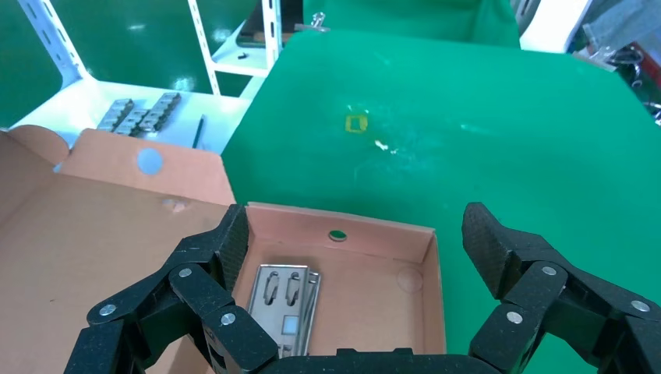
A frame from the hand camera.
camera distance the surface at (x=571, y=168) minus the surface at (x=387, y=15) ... -63.3 cm
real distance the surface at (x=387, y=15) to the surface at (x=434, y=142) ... 77.9 cm
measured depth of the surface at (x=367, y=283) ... 31.8 cm
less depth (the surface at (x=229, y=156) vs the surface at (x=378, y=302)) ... the surface at (x=378, y=302)
